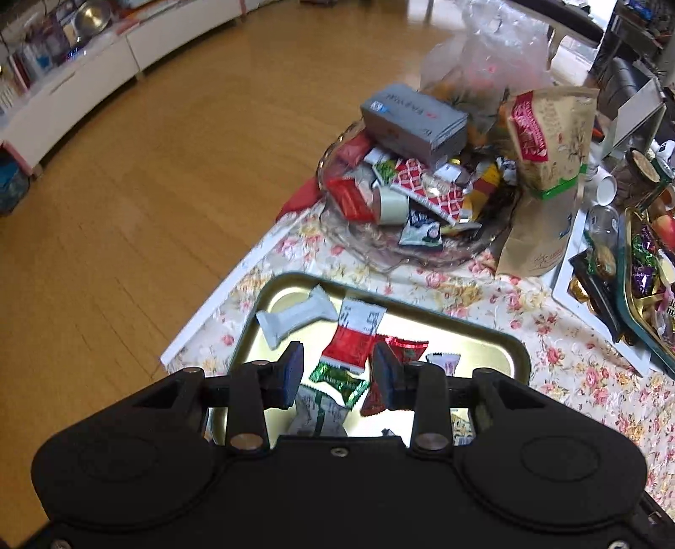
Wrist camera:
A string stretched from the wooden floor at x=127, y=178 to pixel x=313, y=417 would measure 992 millimetres.
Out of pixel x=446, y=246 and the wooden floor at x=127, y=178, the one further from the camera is the wooden floor at x=127, y=178.
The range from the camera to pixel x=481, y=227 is 364 millimetres.
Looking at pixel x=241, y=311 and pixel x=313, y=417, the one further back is pixel x=241, y=311.
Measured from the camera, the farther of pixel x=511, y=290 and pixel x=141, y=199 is pixel x=141, y=199.
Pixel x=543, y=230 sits 300 millimetres from the camera.
